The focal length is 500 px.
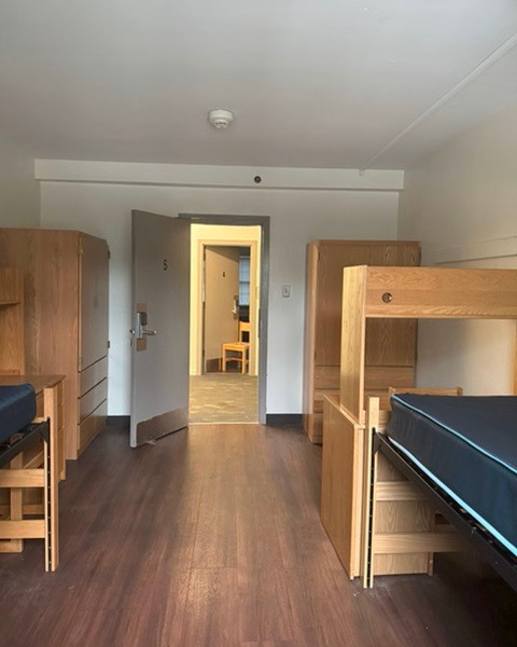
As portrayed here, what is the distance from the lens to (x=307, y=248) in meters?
4.71

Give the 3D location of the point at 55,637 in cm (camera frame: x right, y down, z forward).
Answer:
(-75, 117, 186)

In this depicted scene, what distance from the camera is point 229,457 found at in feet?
12.7

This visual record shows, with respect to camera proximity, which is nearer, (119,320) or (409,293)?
(409,293)

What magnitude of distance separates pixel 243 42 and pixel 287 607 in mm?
2436

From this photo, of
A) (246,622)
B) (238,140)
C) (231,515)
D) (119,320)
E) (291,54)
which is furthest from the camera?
(119,320)

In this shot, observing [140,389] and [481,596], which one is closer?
[481,596]

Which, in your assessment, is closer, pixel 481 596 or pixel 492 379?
pixel 481 596

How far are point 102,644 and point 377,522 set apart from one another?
48.4 inches

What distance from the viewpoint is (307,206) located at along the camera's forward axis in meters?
4.73

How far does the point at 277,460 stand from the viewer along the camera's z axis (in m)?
3.82

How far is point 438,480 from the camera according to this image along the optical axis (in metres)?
1.53

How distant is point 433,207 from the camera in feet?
12.9

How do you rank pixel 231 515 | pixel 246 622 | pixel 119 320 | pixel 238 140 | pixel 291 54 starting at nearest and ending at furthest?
1. pixel 246 622
2. pixel 291 54
3. pixel 231 515
4. pixel 238 140
5. pixel 119 320

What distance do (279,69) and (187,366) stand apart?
2.84 metres

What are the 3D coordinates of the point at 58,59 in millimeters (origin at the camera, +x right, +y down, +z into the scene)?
(-970, -1278, 2426)

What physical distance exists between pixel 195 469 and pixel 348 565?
5.21 feet

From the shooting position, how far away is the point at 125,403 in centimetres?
471

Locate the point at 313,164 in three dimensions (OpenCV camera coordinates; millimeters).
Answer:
(484, -1387, 4363)

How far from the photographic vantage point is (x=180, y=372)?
4539mm

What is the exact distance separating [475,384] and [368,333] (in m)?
1.12

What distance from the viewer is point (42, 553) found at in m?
2.46

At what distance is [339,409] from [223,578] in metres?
0.95
